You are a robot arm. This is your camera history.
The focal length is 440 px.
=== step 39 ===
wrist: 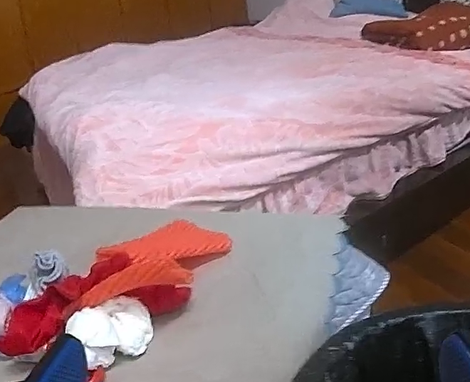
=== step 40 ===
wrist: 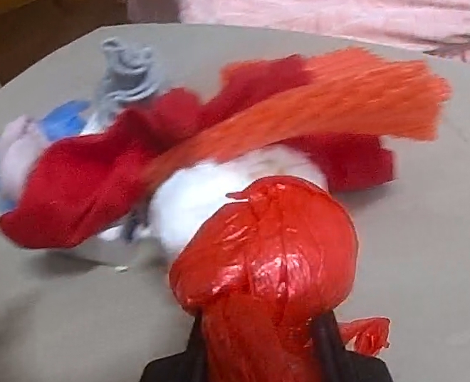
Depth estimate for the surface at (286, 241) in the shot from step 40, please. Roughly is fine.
0.11 m

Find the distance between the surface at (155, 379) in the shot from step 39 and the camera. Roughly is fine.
0.37 m

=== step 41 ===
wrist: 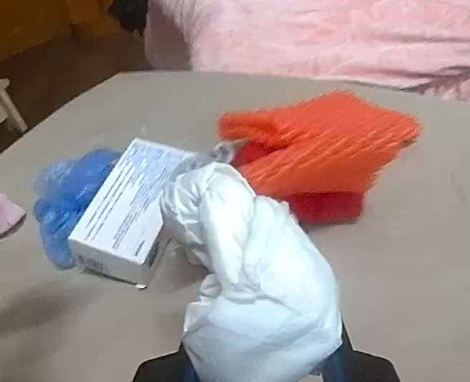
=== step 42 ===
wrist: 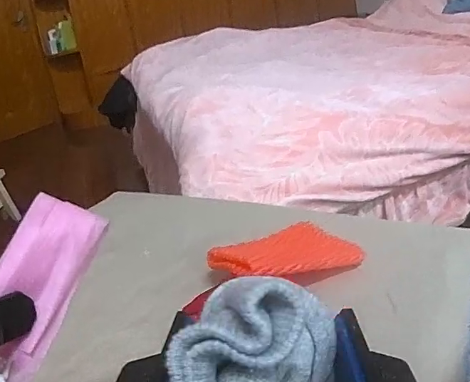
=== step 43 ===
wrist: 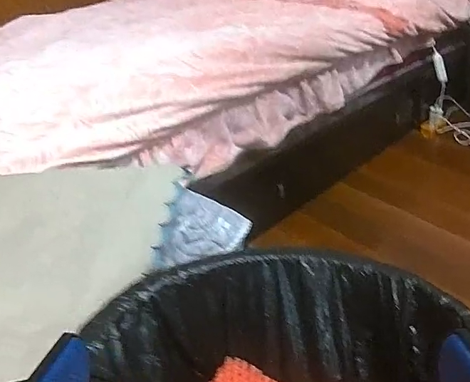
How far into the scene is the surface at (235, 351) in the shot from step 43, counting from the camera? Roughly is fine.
0.40 m

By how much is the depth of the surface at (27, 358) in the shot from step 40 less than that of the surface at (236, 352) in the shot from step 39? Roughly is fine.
0.20 m

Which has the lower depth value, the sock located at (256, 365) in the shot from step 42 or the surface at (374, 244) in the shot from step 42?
the sock located at (256, 365) in the shot from step 42

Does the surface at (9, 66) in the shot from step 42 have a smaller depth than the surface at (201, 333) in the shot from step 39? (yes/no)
no

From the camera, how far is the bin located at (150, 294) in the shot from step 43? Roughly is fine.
0.37 m

